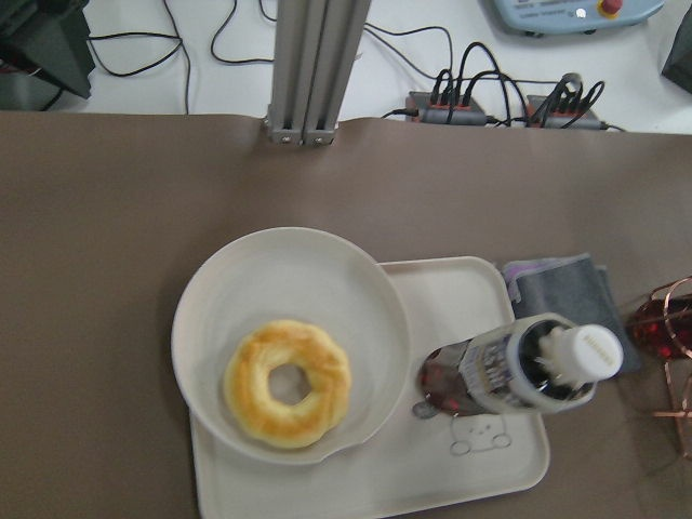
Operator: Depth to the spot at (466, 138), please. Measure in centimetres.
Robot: About 57.8 centimetres from the camera.
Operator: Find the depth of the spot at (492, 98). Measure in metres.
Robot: Somewhere near 0.740 metres.
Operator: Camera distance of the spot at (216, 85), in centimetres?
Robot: Roughly 65.5 centimetres from the viewpoint.
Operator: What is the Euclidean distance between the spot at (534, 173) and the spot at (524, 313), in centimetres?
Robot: Close to 17.2 centimetres.
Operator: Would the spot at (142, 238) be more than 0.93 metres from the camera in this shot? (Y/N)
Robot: N.
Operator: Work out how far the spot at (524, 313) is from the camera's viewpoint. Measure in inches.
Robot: About 20.1 inches.
